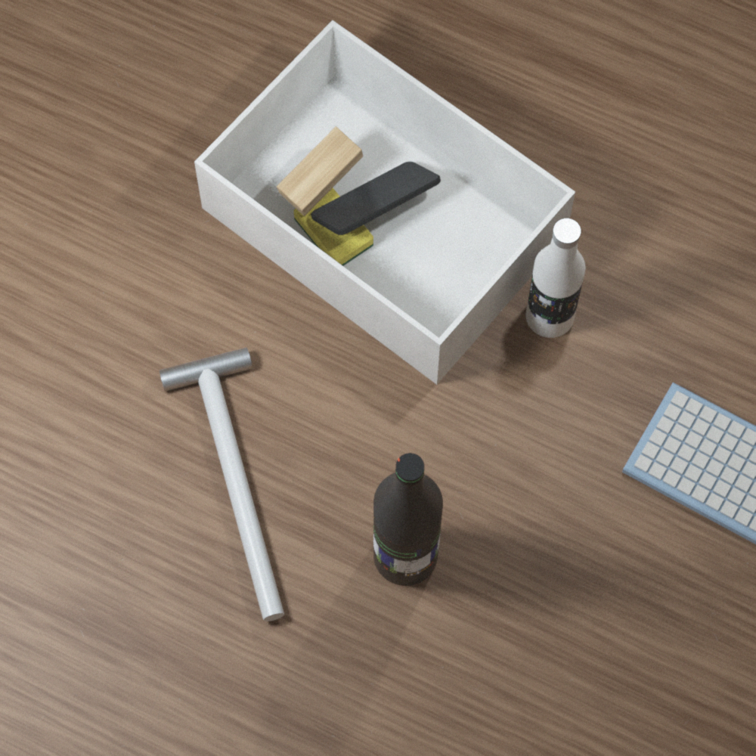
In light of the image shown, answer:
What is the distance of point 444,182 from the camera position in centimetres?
252.0

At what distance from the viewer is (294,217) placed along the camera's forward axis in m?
2.491

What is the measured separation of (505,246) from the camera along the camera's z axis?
2.485 metres

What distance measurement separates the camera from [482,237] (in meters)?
2.490

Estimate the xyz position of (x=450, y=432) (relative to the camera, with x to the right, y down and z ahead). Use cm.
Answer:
(8.7, 6.5, 239.2)

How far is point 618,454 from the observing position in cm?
238.1

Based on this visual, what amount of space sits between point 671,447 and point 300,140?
2.030 ft

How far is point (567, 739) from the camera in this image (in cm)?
224.8

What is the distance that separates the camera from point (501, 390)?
7.917 ft

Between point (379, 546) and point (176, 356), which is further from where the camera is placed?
point (176, 356)

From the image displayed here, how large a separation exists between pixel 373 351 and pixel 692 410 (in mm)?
393

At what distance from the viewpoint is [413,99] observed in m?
2.474

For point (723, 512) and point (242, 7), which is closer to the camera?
point (723, 512)

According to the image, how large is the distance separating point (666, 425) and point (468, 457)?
0.789ft

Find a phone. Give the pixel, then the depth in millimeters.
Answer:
(375,197), 2458 millimeters

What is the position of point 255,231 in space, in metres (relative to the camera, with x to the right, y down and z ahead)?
(-0.151, -0.180, 2.441)

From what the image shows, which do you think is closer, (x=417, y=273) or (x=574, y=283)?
(x=574, y=283)

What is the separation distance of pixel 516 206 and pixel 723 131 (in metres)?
0.292
